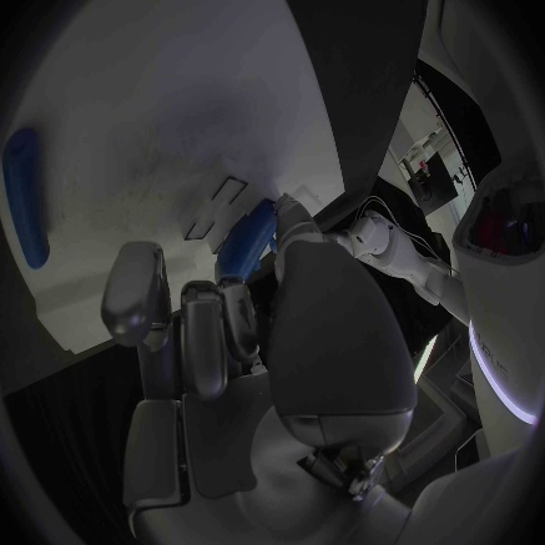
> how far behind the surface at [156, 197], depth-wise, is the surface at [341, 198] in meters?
The surface at [341, 198] sits 0.260 m further back.
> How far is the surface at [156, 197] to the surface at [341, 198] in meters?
Best guess: 0.351 m.
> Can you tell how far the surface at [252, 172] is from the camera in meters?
It's about 0.113 m away.
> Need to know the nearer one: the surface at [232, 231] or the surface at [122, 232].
The closer one is the surface at [122, 232].
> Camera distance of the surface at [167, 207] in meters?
About 0.090 m from the camera.
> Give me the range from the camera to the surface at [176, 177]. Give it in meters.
Approximately 0.077 m.
